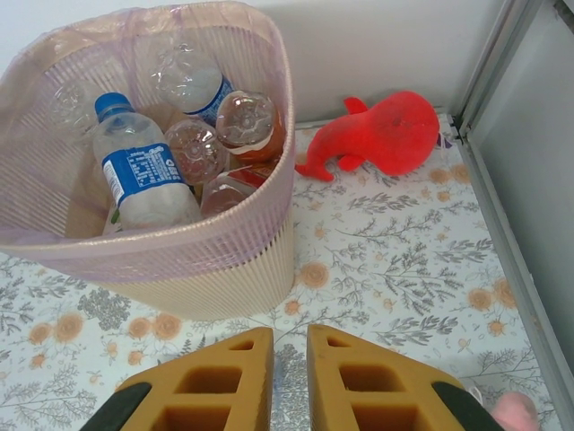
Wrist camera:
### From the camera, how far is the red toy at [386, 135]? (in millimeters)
515 millimeters.

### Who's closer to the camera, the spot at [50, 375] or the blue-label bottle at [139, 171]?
The blue-label bottle at [139, 171].

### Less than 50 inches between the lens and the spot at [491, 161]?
Yes.

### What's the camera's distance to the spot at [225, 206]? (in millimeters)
281 millimeters.

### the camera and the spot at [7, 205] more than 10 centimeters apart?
Yes.

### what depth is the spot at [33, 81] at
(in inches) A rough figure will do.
13 inches.

